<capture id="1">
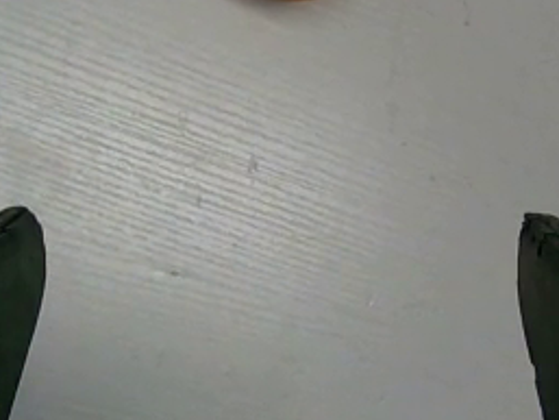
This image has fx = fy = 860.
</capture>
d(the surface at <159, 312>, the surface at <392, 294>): 9.5 cm
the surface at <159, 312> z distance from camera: 32.5 cm
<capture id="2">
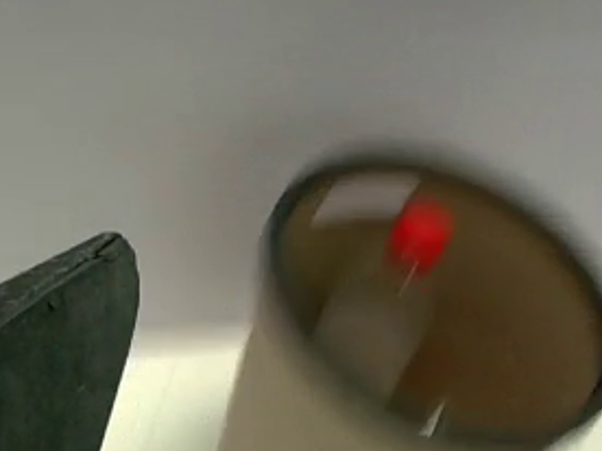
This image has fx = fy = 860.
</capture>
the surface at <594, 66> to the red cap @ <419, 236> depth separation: 10.8 cm
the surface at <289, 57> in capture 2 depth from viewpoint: 51.2 cm
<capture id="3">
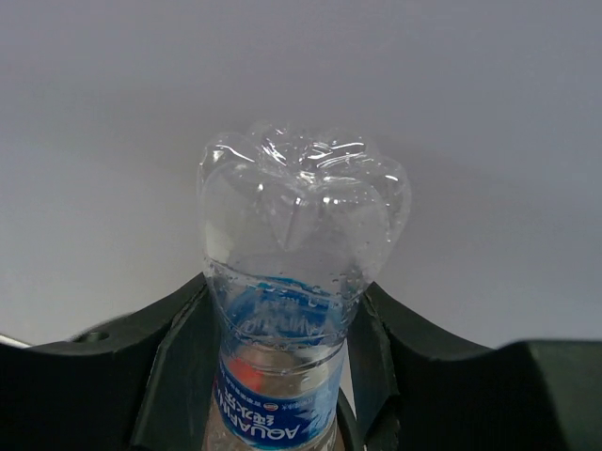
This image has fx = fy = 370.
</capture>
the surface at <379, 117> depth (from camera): 23.9 cm
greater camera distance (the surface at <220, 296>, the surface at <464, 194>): the surface at <464, 194>
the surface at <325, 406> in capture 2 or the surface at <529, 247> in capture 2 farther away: the surface at <529, 247> in capture 2
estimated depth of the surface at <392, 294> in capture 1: 35.3 cm
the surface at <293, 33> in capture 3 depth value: 22.9 cm
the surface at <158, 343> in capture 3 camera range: 7.4 cm
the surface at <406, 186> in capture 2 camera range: 51.1 cm
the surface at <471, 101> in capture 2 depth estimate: 58.1 cm
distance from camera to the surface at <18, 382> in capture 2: 11.1 cm
